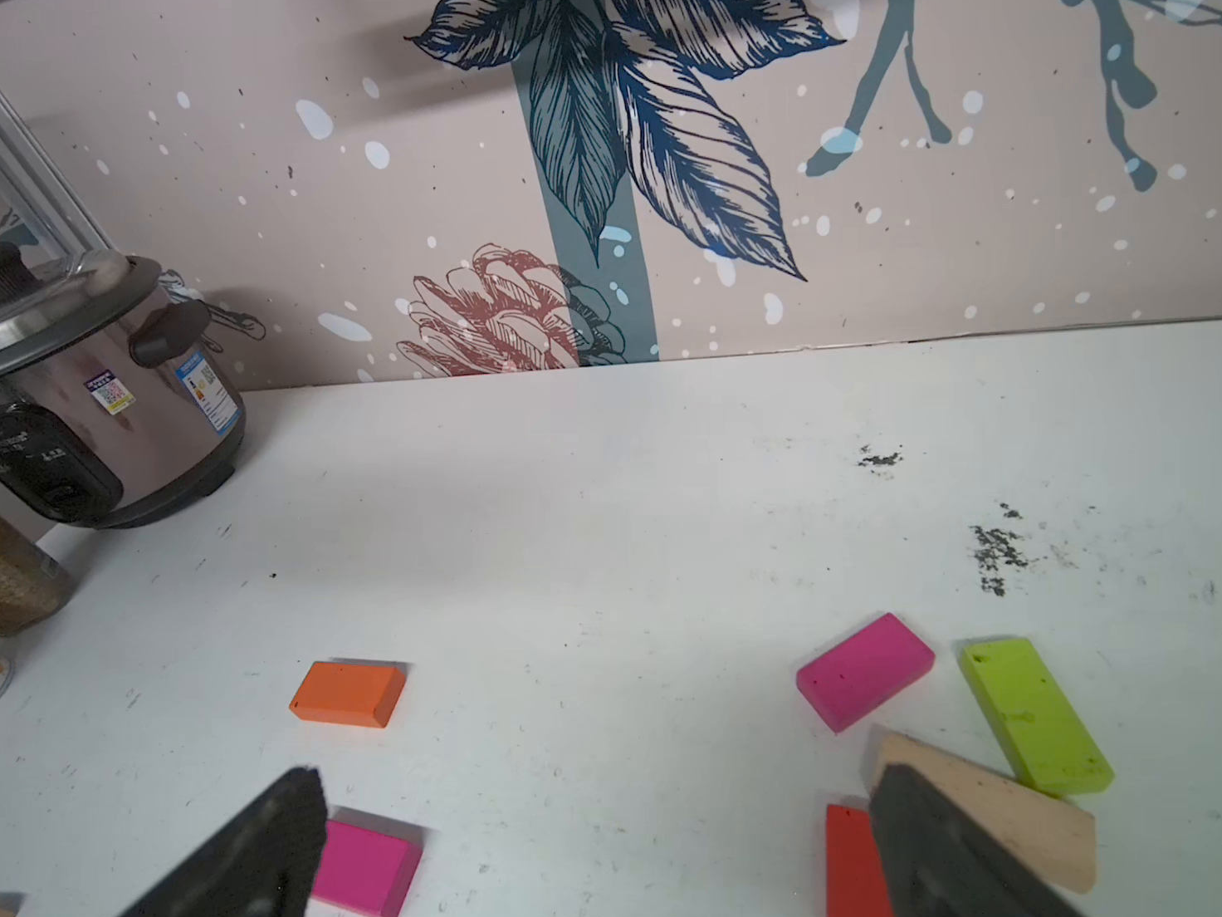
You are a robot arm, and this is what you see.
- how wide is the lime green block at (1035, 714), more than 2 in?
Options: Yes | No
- No
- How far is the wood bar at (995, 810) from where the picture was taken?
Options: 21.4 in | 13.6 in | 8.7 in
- 8.7 in
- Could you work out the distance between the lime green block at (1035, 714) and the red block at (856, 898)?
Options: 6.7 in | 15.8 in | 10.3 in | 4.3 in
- 4.3 in
